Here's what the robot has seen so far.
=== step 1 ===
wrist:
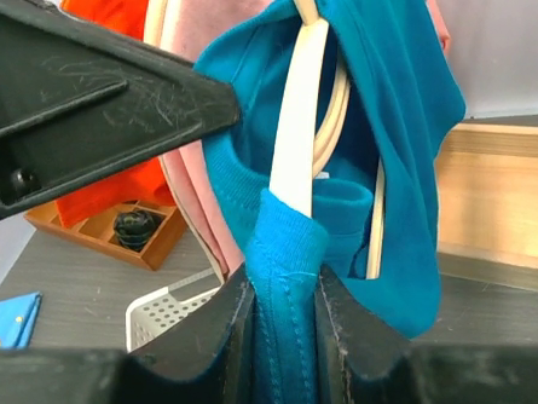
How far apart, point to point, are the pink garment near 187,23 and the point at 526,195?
53.6 centimetres.
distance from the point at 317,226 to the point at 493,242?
58.3 centimetres.
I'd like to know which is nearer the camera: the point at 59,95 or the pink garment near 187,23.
The point at 59,95.
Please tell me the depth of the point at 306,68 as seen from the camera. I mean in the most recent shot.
15.4 centimetres.
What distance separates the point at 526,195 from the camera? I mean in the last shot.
65.3 centimetres.
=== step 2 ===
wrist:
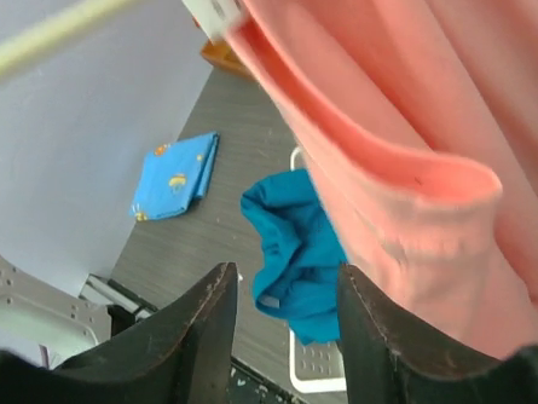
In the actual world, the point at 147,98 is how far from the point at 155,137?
7.7 centimetres.
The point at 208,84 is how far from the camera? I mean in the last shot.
96.3 centimetres.
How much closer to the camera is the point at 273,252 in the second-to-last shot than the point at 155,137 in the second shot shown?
86.0 centimetres.
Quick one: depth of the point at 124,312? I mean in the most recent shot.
64.0 centimetres.
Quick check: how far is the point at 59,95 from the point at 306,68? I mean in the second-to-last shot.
7.8 centimetres.
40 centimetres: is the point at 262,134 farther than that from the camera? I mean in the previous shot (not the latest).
No.
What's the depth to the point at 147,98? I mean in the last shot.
95.4 centimetres.
